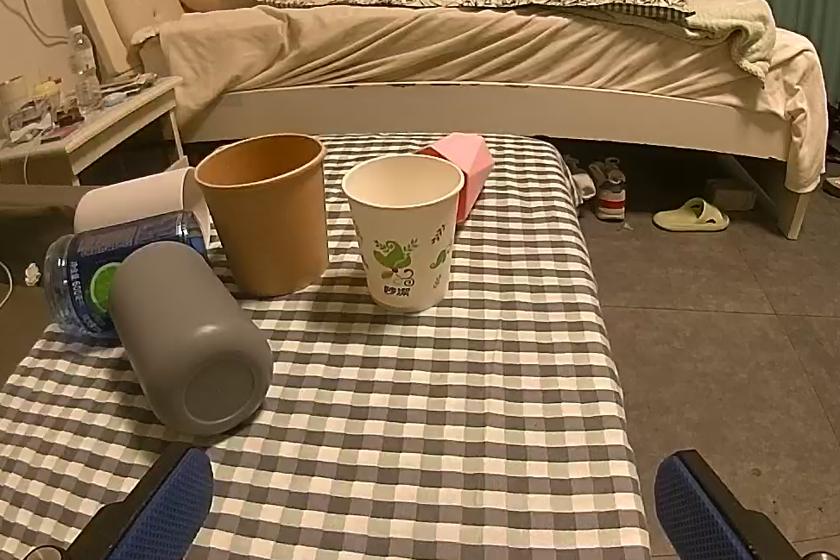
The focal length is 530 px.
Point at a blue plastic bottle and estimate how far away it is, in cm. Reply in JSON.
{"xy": [109, 267], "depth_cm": 28.8}
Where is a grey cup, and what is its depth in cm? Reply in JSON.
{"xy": [191, 349], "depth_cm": 22.4}
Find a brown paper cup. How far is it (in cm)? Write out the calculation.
Location: (268, 213)
Opposite edges: (219, 234), (324, 196)
Size in pixels = sqrt((324 - 219)**2 + (234 - 196)**2) = 112 px
Real size ~ 7.2 cm
Distance from the camera = focal length * real size / size in pixels = 530 * 7.2 / 112 = 34.1 cm
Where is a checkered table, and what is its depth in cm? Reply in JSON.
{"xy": [420, 492], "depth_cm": 23.0}
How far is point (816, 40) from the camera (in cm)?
221.6
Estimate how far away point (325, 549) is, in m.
0.206
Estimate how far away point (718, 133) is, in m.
1.203
